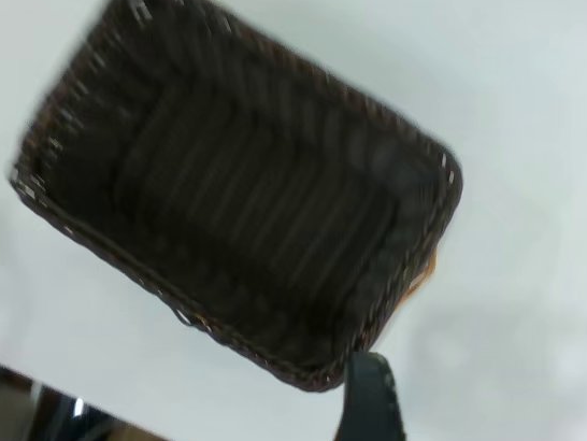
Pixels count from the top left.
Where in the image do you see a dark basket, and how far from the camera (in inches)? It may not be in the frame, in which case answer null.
(242,183), 23.3 inches
